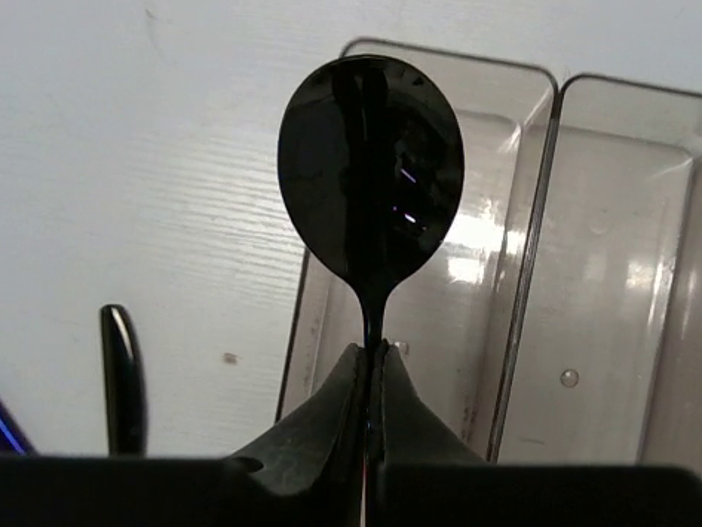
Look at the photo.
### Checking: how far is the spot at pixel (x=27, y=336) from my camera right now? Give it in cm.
Around 28.2 centimetres.

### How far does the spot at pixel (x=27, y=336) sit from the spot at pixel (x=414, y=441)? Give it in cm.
25.6 centimetres

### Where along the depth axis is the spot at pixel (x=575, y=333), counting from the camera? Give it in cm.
The spot at pixel (x=575, y=333) sits about 25.5 centimetres away.

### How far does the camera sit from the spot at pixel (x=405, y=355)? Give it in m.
Somewhere near 0.263 metres.

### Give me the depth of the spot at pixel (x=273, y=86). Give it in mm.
273 millimetres or so.

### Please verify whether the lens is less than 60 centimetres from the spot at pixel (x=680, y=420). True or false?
true

